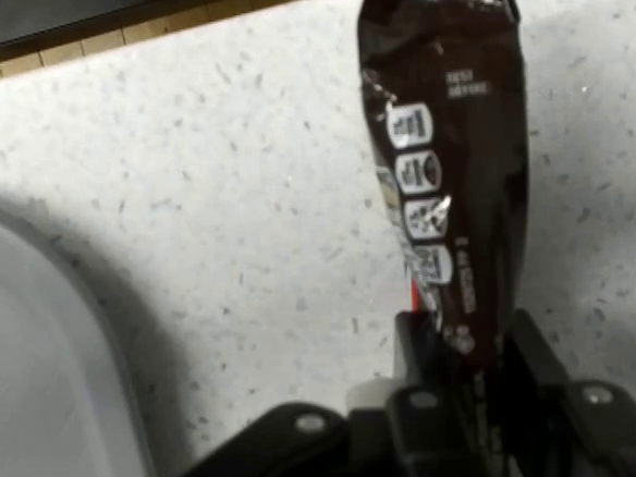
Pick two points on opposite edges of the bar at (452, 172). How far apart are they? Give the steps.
Actual size ≈ 2.6 cm
Opposite edges: (378, 178), (526, 168)
Apparent size = √((526 − 378)² + (178 − 168)²) = 148 px
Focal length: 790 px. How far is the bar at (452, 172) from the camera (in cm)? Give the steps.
Depth = focal length × actual size / apparent size = 790 × 2.6 / 148 = 13.9 cm
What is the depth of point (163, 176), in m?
0.196
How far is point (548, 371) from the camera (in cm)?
13.8
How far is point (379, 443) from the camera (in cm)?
12.4
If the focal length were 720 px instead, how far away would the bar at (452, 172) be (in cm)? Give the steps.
Depth = focal length × actual size / apparent size = 720 × 2.6 / 148 = 12.6 cm
